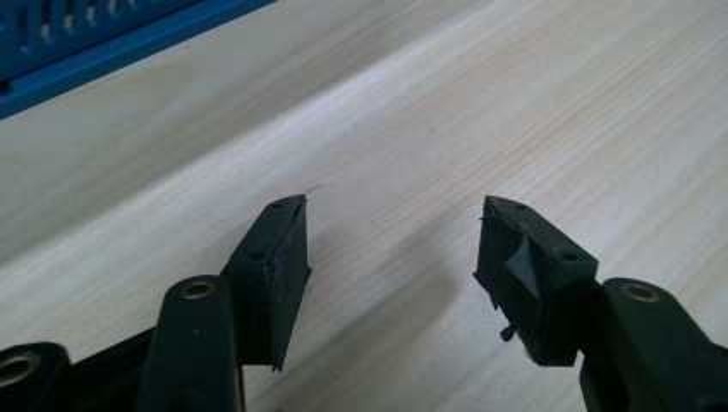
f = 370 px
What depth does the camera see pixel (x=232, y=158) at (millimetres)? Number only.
117

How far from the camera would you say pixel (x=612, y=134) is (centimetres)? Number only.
14.1

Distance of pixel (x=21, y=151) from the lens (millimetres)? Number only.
109

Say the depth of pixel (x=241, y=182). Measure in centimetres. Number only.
11.5

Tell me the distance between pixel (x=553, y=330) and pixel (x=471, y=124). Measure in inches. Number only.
3.2

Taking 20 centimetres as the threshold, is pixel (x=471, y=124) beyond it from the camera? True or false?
False

